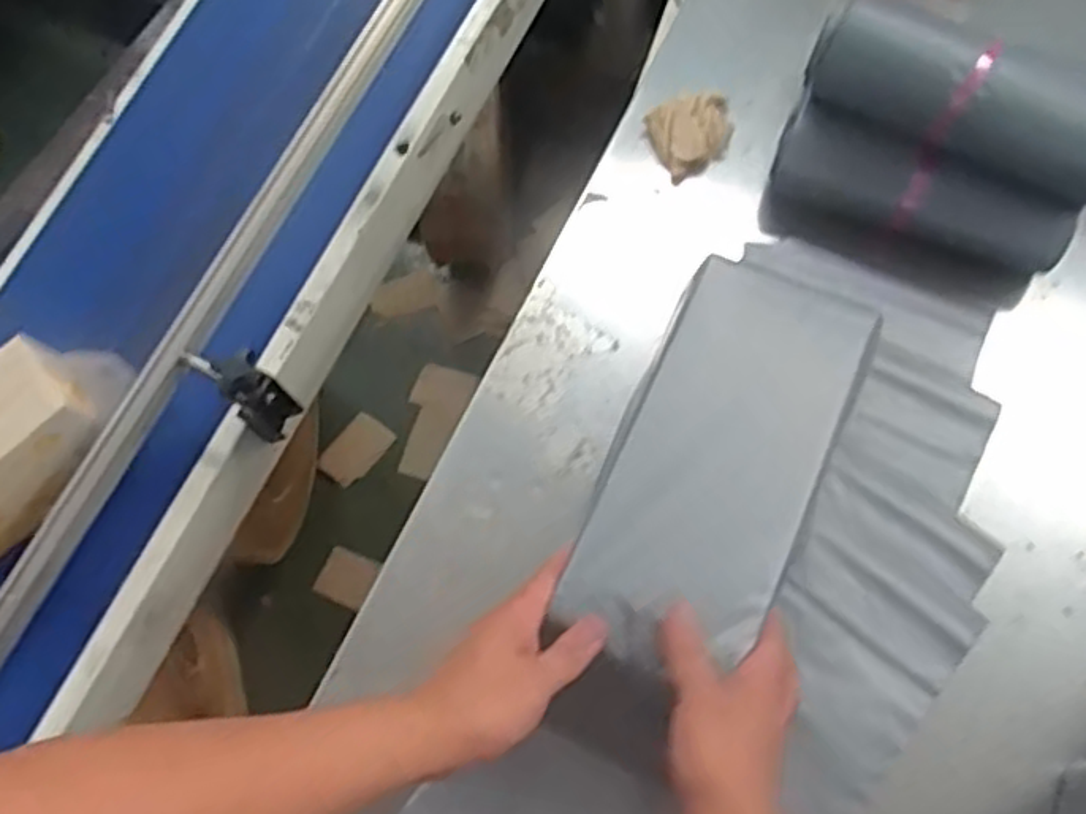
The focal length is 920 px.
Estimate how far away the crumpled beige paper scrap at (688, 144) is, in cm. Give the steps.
Endpoints: (650, 145), (728, 106)
Actual span ≈ 7.8 cm
Span in pixels = √((728 - 650)² + (145 - 106)²) = 87 px
Distance from the camera = focal length · actual span / span in pixels = 920 · 7.8 / 87 = 82.5 cm
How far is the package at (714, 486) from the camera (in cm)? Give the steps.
Endpoints: (797, 282), (634, 665)
Actual span ≈ 29.9 cm
Span in pixels = √((797 - 634)² + (665 - 282)²) = 416 px
Distance from the camera = focal length · actual span / span in pixels = 920 · 29.9 / 416 = 66.1 cm
